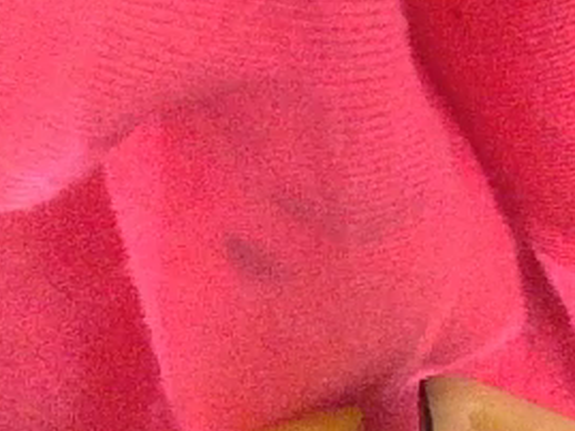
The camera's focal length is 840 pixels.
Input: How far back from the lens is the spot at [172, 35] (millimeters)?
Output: 77 mm.
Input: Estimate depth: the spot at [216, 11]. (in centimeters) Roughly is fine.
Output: 8 cm.
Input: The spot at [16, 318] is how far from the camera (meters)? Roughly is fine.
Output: 0.13 m.
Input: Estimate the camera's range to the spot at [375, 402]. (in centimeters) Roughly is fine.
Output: 9 cm.
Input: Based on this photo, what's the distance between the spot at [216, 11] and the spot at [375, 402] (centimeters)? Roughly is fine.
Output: 4 cm.
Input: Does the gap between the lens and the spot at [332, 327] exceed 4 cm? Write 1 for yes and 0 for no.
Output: 1
